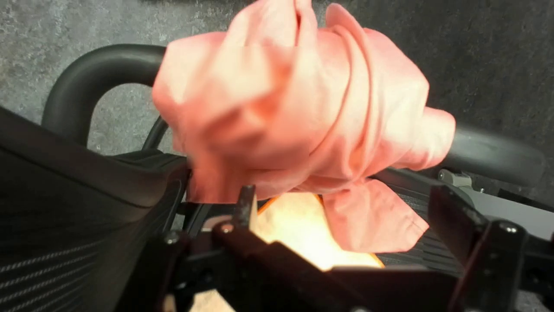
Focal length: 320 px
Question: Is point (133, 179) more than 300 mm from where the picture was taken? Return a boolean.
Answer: false

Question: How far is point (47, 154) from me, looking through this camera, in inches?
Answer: 5.8

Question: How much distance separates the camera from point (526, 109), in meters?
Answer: 0.913

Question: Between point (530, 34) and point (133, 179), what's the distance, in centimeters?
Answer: 112.2

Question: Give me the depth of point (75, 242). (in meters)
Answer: 0.187

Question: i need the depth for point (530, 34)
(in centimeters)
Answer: 90.0

